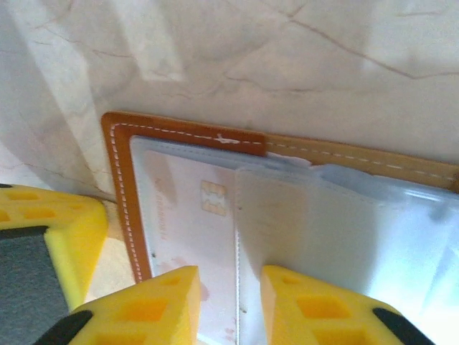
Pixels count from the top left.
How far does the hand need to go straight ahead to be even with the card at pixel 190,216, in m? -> Still 0.012m.
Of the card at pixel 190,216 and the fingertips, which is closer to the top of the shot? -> The card at pixel 190,216 is nearer the top of the shot than the fingertips.
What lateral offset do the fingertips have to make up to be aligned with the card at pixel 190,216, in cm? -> That's 1.4cm to the left.
